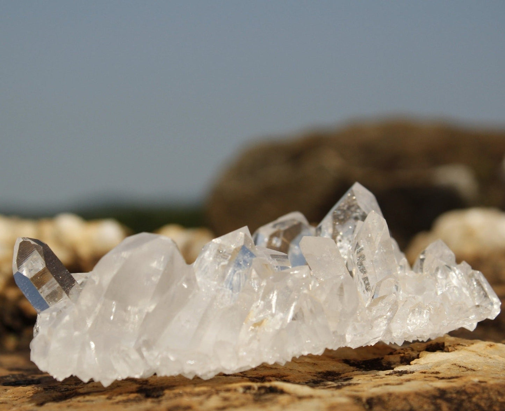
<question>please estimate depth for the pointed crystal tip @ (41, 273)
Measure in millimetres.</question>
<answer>165 millimetres</answer>
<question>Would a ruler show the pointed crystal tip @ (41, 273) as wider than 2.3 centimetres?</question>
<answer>no</answer>
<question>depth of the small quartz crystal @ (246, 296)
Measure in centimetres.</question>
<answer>16.1 centimetres</answer>
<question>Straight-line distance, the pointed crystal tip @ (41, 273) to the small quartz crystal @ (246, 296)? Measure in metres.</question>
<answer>0.045 metres</answer>
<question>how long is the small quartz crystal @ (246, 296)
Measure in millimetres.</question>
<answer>95 millimetres</answer>
